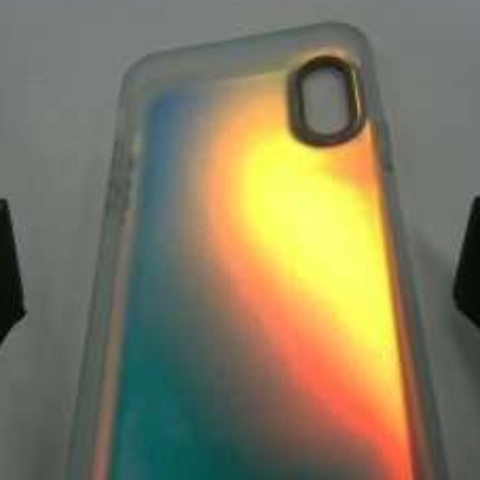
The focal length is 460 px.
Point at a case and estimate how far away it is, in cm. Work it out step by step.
Location: (265, 290)
Opposite edges: (98, 251), (407, 251)
Apparent size = 407 - 98 = 309 px
Real size ≈ 8.0 cm
Distance from the camera = focal length * real size / apparent size = 460 * 8.0 / 309 = 11.9 cm
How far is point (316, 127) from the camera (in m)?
0.132
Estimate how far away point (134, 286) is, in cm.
12.1
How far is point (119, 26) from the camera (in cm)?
17.3
